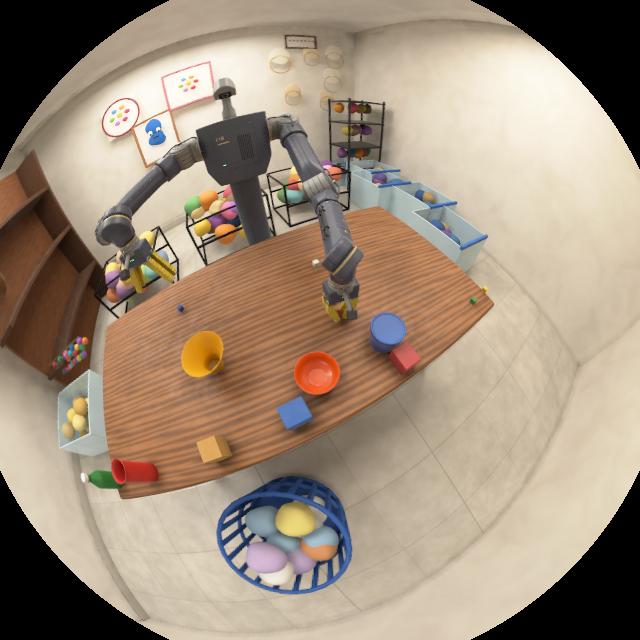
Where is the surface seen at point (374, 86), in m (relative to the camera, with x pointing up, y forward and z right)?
(3.651, 1.790, 0.852)

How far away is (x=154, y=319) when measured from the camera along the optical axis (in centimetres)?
72.7

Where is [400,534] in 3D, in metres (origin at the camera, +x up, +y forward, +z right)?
(-1.310, 0.756, 0.492)

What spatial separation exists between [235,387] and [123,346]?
636 mm

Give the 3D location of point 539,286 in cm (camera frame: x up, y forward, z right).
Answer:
(38.4, 148.8, 251.8)

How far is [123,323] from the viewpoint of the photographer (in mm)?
727

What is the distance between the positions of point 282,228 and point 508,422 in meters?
2.955

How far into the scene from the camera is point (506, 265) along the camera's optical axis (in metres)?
1.845

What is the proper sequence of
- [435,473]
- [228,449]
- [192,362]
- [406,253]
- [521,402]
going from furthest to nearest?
[521,402], [435,473], [406,253], [192,362], [228,449]

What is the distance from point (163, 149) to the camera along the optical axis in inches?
66.13

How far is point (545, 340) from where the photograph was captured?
136.1 centimetres

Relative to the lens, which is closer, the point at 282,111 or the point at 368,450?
the point at 368,450

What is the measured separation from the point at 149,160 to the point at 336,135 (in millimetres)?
3108

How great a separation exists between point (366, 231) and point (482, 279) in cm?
176.3

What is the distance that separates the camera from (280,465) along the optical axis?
3.499ft

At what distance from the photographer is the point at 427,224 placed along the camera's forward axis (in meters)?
1.618

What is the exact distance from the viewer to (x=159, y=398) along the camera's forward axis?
1.794 feet

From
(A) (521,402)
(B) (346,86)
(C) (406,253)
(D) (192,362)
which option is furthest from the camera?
(B) (346,86)

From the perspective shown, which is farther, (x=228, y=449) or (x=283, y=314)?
(x=283, y=314)

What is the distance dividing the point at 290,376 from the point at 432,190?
2786mm

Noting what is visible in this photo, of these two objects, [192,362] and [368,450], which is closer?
[192,362]

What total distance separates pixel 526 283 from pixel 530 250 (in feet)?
1.357

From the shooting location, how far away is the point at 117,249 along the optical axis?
2304mm
